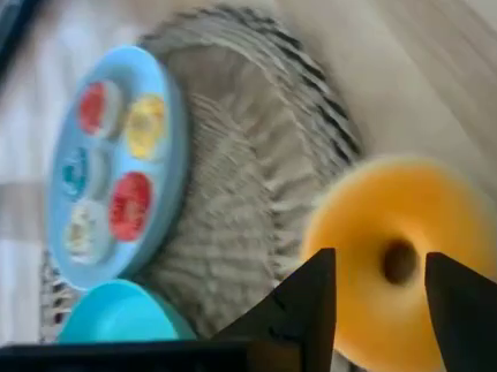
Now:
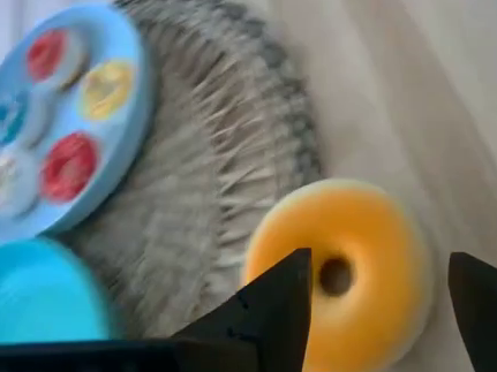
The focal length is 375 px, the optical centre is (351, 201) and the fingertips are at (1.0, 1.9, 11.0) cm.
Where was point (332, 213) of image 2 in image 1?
[380, 193]
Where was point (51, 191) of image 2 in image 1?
[122, 231]
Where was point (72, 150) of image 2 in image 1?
[128, 190]
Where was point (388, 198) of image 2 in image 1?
[438, 168]
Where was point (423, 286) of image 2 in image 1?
out of view
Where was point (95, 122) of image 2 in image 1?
[143, 159]
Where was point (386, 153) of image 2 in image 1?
[428, 116]
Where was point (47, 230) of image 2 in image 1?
[127, 266]
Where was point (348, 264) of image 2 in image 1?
[408, 245]
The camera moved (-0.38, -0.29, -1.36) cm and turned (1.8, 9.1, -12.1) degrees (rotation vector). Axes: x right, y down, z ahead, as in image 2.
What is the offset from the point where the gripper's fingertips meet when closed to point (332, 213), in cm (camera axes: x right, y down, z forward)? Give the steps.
Same point in image 1: (380, 193)
Lens distortion: small
Corrected for the turn = (380, 193) rotated by (-1.8, -9.1, 12.1) degrees = (321, 205)
Parallax in x = 321 − 332 = -11 px
Pixels from centre = 321 − 351 = -30 px
Depth = (focal length × move right − pixels from centre × move ahead) ÷ parallax = (375 × (-0.38) − (-30) × (-1.36)) ÷ (-11) = (-142.5 − 40.8) ÷ (-11) = -183.3 ÷ (-11) = 16.7 cm
Right of the camera = (x − centre x) × depth ÷ focal length = (332 − 351) × 16.7 ÷ 375 = -0.8 cm
Down from the camera = (y − centre y) × depth ÷ focal length = (213 − 201) × 16.7 ÷ 375 = 0.5 cm
From the fingertips = (right, down, depth) − fingertips = (-0.8, 0.5, 16.7) − (1.0, 1.9, 11.0) = (-1.8, -1.4, 5.7) cm
Between the fingers? no
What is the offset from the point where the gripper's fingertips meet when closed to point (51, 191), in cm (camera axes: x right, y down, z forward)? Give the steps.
Same point in image 1: (122, 231)
Lens distortion: small
Corrected for the turn = (122, 231) rotated by (-1.8, -9.1, 12.1) degrees = (28, 186)
Parallax in x = 28 − 51 = -23 px
Pixels from centre = 28 − 351 = -323 px
Depth = (focal length × move right − pixels from centre × move ahead) ÷ parallax = (375 × (-0.38) − (-323) × (-1.36)) ÷ (-23) = (-142.5 − 439.28) ÷ (-23) = -581.78 ÷ (-23) = 25.3 cm
Right of the camera ≈ -20.6 cm
Down from the camera ≈ -0.6 cm
From the fingertips = (right, down, depth) − fingertips = (-20.6, -0.6, 25.3) − (1.0, 1.9, 11.0) = (-21.6, -2.5, 14.3) cm
Between the fingers? no
